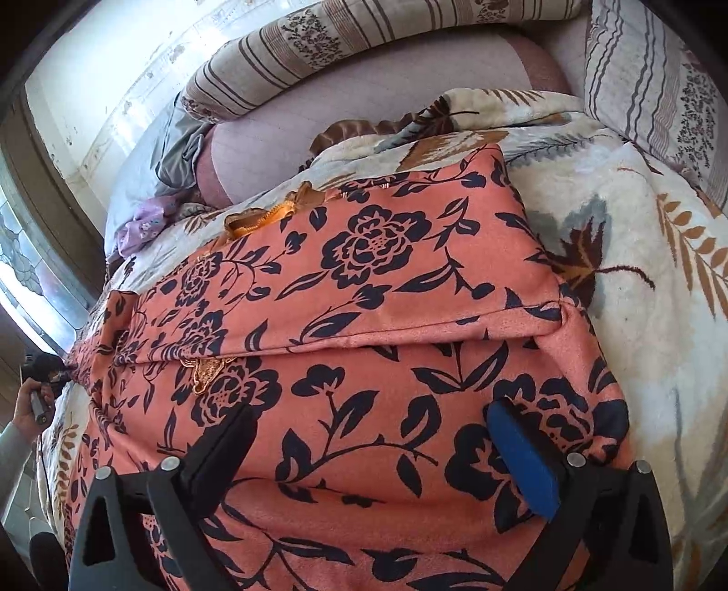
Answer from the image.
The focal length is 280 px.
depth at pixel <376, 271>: 15 cm
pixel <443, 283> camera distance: 13 cm
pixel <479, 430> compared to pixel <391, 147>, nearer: pixel <479, 430>
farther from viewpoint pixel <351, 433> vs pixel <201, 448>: pixel <351, 433>
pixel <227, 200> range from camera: 50 cm
